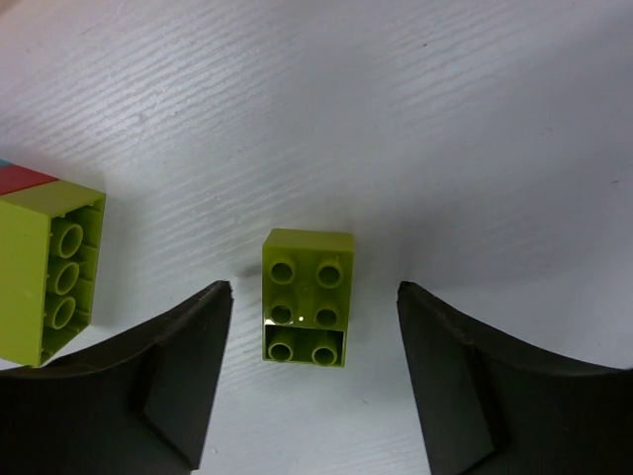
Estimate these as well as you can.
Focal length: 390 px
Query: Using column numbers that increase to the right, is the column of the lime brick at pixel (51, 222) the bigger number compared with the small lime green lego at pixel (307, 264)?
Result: no
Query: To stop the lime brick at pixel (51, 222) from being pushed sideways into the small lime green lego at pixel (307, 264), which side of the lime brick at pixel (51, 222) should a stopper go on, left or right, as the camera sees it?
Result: right
